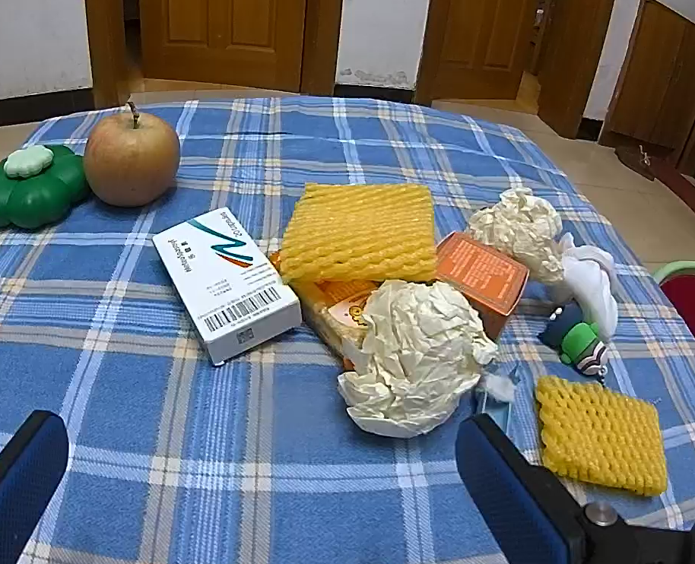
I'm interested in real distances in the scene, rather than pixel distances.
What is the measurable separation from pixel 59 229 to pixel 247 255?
145 millimetres

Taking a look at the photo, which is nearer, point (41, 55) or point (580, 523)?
point (580, 523)

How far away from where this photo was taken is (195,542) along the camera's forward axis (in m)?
0.150

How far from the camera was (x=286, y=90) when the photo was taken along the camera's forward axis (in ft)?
6.552

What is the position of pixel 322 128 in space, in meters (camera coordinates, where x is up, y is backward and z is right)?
(0.145, -0.426, -0.021)

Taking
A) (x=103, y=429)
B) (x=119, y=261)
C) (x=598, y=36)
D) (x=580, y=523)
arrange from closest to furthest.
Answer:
(x=580, y=523) → (x=103, y=429) → (x=119, y=261) → (x=598, y=36)

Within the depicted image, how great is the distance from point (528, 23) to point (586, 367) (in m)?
2.610

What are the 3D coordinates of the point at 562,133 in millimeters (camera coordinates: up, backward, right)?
(758, -2185, 1152)

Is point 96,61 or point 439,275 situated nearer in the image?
point 439,275

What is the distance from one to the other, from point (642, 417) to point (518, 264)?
0.369 ft

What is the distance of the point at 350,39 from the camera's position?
169.2 cm

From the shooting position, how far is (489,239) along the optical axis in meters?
0.254

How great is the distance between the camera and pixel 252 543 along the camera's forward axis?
15.5cm

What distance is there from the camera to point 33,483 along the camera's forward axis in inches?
2.99

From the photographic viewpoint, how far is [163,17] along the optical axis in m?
1.780

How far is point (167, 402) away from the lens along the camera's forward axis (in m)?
0.193

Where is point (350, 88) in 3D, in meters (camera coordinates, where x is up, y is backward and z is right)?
(0.804, -1.842, 0.032)

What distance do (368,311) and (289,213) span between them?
139 mm

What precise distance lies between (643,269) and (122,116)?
1.406 ft

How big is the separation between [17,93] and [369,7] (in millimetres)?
1492

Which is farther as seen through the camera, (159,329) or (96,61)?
(96,61)

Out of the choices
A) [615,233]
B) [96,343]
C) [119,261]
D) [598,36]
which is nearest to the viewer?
[96,343]

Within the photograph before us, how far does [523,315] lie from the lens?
0.278m
